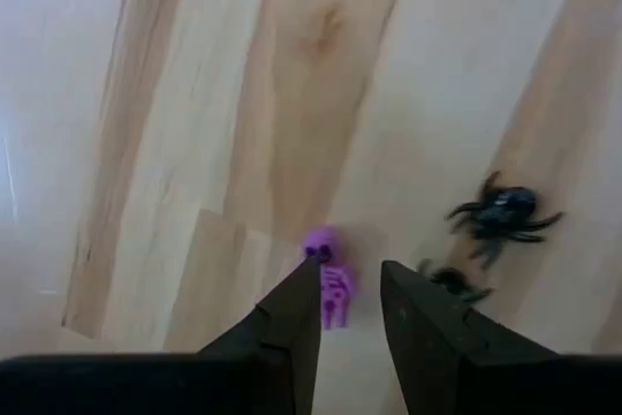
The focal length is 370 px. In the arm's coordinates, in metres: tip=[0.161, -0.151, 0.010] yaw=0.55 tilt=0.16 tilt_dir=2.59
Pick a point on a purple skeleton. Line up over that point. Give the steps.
Purple skeleton: at (331, 277)
Going straight down, the gripper lands at: (351, 252)
Gap right in the image ≈ -0.007 m
Gap up in the image ≈ -0.008 m
Image right, in the arm's axes = (cos(yaw), sin(yaw)) = (cos(0.55), sin(0.55)) = (0.853, 0.523)
Image up, in the arm's axes = (-sin(yaw), cos(yaw)) = (-0.523, 0.853)
Move = gap right * image right + gap up * image up = -0.007 * (0.853, 0.523) + (-0.008) * (-0.523, 0.853) = (-0.002, -0.010) m
Goal = tip + move = (0.161, -0.151) + (-0.002, -0.010) = (0.159, -0.161) m
Length of the move = sqrt((-0.002)^2 + (-0.010)^2) = 0.010 m
Lined up before the move (within 0.02 m)? 0.010 < 0.02, so yes
